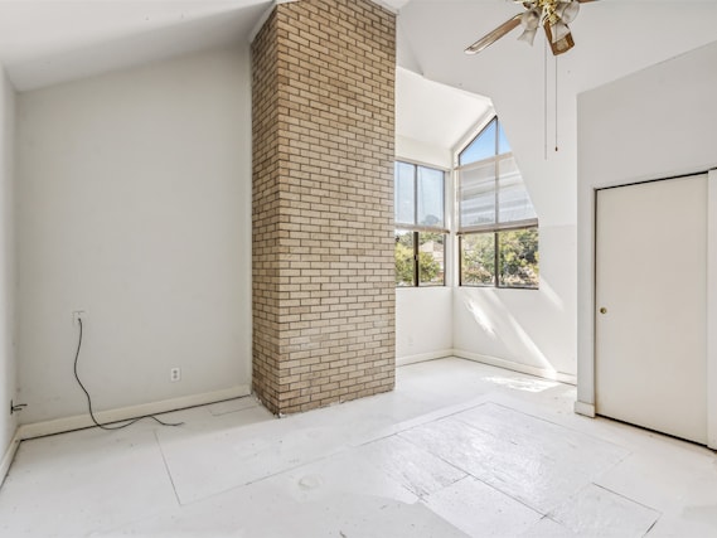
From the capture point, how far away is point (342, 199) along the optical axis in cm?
382

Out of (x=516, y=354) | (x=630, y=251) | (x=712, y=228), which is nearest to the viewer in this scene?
(x=712, y=228)

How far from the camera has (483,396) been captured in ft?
13.2

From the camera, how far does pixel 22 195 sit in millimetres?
3106

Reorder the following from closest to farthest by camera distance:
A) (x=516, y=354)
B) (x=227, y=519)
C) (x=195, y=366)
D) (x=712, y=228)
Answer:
(x=227, y=519) → (x=712, y=228) → (x=195, y=366) → (x=516, y=354)

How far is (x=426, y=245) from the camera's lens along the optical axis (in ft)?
18.7

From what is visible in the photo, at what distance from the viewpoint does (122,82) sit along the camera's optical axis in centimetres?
349

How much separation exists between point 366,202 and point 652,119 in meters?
2.51

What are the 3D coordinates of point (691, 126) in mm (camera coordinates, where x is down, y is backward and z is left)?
(-1064, -2813, -2491)

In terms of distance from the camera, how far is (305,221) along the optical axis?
3600mm

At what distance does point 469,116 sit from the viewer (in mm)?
5331

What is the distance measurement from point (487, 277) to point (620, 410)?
2.54 meters

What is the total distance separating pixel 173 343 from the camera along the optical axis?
3723mm

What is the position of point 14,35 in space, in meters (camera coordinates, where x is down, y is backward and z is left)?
(-1.42, -2.45, 2.09)

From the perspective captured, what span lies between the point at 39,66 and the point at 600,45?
4.34 metres

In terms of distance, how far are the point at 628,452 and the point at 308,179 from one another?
3.34 m

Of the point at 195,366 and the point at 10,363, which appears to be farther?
the point at 195,366

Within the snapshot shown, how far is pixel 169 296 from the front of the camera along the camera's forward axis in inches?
146

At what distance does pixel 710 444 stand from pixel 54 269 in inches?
203

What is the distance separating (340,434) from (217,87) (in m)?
3.48

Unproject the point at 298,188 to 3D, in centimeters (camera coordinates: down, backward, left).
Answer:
(-73, -355, 54)

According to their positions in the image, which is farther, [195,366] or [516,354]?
[516,354]

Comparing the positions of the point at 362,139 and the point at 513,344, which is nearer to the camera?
the point at 362,139
